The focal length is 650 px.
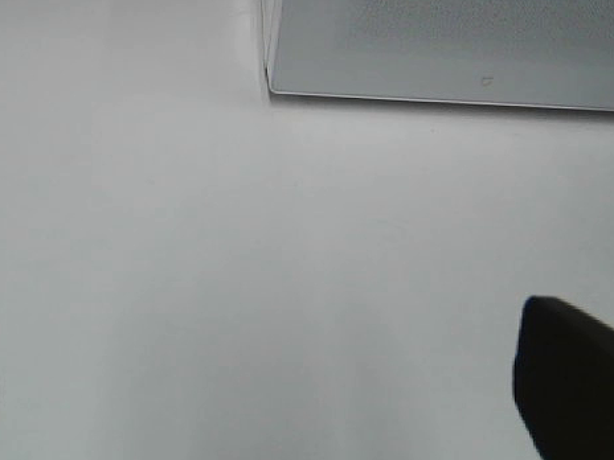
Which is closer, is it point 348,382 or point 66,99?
point 348,382

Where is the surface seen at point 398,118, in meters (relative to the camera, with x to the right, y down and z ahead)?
(0.077, -0.094, 0.550)

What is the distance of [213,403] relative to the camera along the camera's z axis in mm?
380

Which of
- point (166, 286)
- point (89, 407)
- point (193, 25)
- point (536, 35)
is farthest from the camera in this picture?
point (193, 25)

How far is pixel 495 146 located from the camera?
54.0 cm

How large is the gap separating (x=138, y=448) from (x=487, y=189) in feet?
1.018

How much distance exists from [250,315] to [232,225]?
74 mm

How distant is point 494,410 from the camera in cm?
39.6

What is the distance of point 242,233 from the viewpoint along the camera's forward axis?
458mm

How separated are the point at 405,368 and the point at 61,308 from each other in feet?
0.705

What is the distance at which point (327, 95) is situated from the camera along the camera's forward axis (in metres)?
0.537

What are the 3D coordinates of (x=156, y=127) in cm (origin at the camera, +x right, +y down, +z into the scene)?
(-12.1, -8.3, 51.7)

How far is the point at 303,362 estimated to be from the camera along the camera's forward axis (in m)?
0.403

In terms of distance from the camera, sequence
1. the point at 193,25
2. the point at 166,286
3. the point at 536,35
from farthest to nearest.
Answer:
the point at 193,25, the point at 536,35, the point at 166,286

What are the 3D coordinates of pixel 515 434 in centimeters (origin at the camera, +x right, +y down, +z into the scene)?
(11.5, 11.3, 38.8)

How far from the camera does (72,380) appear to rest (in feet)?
1.241

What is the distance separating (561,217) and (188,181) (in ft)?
0.907

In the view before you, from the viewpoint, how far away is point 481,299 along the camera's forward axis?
0.445 metres

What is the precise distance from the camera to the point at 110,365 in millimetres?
387

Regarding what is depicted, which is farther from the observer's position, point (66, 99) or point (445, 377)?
point (66, 99)

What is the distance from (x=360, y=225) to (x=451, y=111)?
158mm

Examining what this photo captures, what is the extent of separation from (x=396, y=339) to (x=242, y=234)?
12.5cm

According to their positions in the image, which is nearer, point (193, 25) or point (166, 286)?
point (166, 286)
